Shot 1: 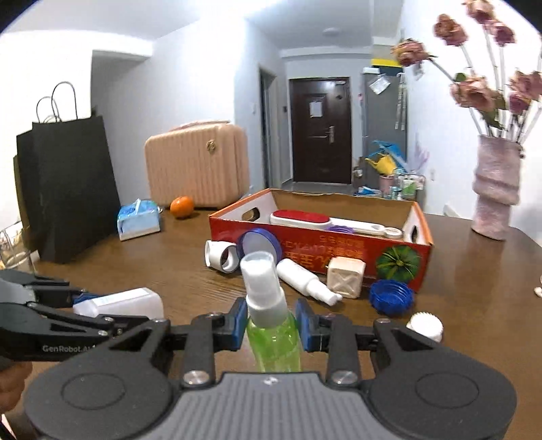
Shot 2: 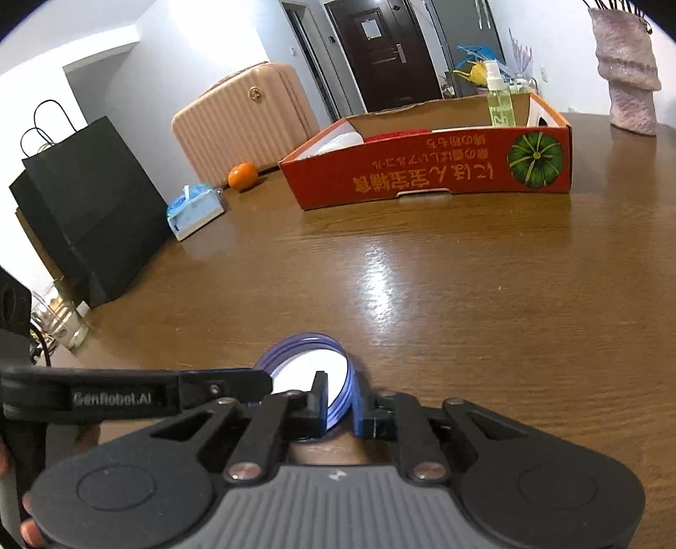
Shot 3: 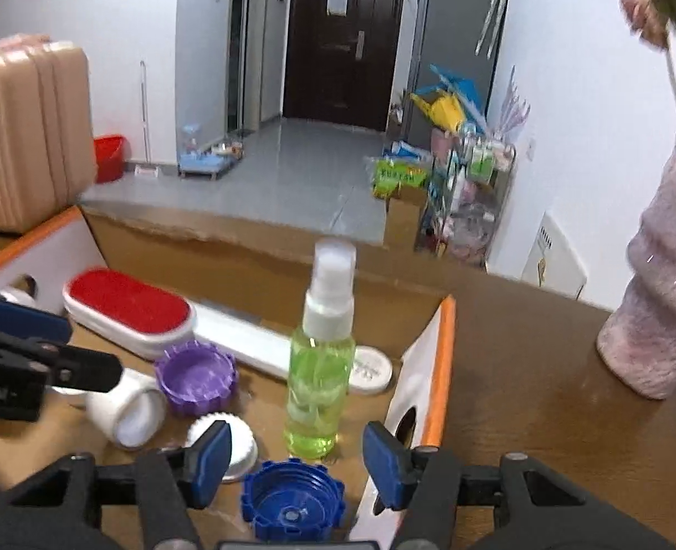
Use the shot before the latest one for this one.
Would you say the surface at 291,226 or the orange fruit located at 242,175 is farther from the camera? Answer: the orange fruit located at 242,175
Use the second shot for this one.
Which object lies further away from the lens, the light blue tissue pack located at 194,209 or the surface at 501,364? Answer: the light blue tissue pack located at 194,209
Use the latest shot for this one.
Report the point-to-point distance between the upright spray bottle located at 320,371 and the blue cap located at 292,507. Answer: 7.3 centimetres
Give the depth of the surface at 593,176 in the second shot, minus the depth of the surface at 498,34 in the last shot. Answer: -197.2 centimetres
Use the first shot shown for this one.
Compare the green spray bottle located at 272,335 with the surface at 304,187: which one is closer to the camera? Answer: the green spray bottle located at 272,335
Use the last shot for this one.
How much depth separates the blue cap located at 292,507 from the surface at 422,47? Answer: 221.2 centimetres
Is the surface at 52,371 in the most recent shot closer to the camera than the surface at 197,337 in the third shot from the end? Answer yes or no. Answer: no
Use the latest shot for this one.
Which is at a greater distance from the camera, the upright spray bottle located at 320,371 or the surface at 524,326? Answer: the surface at 524,326
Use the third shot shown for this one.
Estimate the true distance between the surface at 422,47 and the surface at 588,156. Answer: 183.9 centimetres
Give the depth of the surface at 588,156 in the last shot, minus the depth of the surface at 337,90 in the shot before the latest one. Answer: -240.2 centimetres
